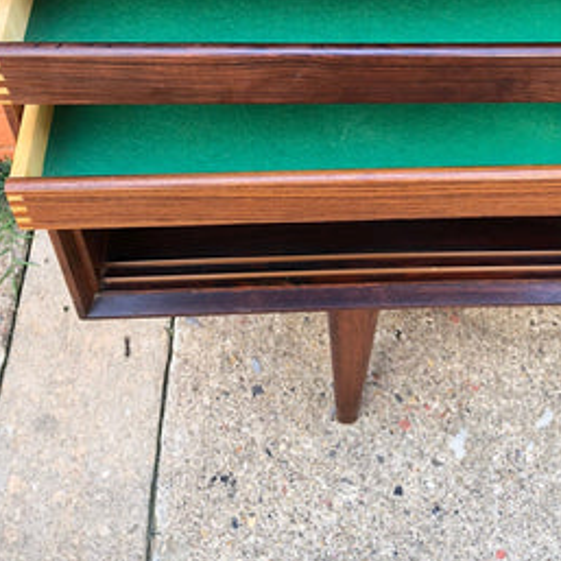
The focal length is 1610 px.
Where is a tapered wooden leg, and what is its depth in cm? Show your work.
Position in the image: (350, 356)
Endpoints: (345, 422), (354, 311)
Size in pixels = sqrt((354 - 345)**2 + (422 - 311)**2) = 111 px
True size ~ 11.0 cm
Distance from the camera = focal length * true size / size in pixels = 1610 * 11.0 / 111 = 159.5 cm
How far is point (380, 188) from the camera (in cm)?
132.7
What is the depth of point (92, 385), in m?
1.72
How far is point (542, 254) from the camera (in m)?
1.49
